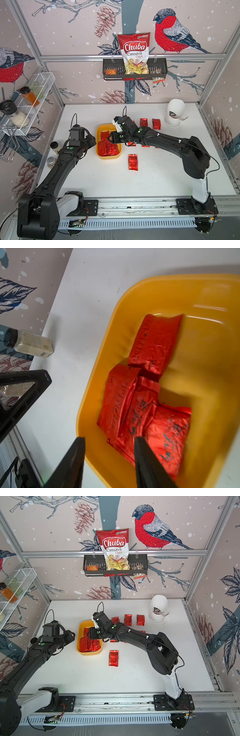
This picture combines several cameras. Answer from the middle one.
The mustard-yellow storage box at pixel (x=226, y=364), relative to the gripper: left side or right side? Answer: Should be right.
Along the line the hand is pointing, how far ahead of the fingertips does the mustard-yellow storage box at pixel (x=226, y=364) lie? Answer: Estimated 87 mm.
